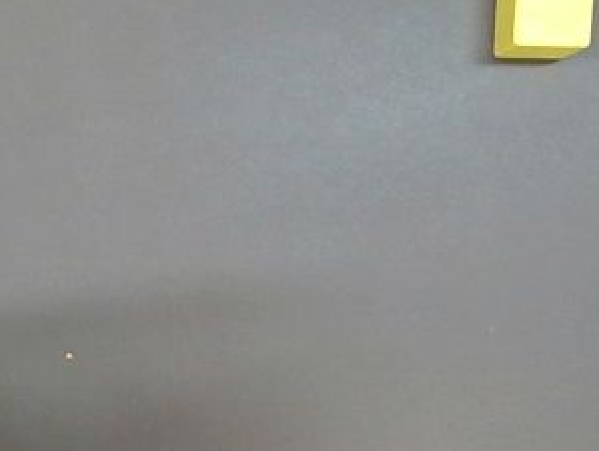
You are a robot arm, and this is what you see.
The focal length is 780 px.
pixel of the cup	Not visible.
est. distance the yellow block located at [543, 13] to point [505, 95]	6.5 centimetres.
